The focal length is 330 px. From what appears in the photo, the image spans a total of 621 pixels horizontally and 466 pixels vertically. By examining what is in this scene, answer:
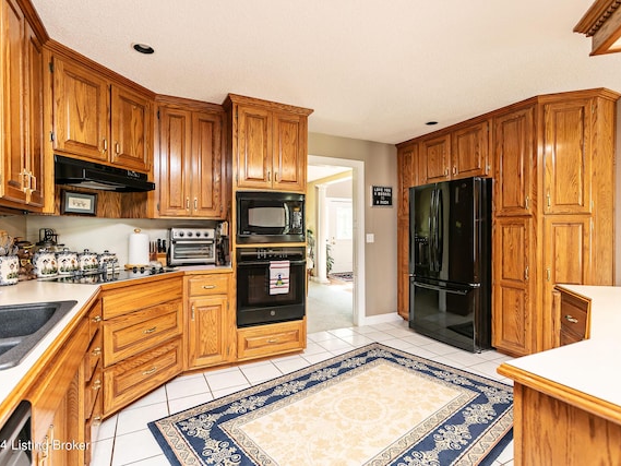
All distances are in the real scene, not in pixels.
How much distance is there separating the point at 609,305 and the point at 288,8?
7.32 feet

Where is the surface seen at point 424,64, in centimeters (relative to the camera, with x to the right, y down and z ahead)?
(79, -117, 226)

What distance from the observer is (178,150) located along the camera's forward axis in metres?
2.92

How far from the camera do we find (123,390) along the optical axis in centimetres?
216

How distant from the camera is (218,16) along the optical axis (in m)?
1.77

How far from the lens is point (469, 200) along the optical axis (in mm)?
3077

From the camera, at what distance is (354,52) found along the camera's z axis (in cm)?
211

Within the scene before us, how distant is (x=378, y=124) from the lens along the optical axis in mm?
3545

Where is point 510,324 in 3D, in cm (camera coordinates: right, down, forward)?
(187, 86, 302)

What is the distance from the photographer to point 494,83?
255cm

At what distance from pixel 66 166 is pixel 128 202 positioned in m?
0.84

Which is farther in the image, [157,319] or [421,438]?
[157,319]

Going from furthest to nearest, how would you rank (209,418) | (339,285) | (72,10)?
(339,285)
(209,418)
(72,10)

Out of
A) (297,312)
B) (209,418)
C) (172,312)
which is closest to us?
(209,418)

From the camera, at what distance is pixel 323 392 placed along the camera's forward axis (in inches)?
93.7

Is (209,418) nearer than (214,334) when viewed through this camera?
Yes

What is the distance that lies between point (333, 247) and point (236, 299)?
6128 mm

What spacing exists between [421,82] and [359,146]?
1.60 metres

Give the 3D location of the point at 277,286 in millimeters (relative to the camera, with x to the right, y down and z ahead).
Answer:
(-296, 489, 2998)

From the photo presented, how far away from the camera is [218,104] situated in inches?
119

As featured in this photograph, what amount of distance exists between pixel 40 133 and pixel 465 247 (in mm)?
3372

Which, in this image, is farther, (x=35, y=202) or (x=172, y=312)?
(x=172, y=312)

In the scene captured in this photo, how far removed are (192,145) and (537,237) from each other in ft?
10.3
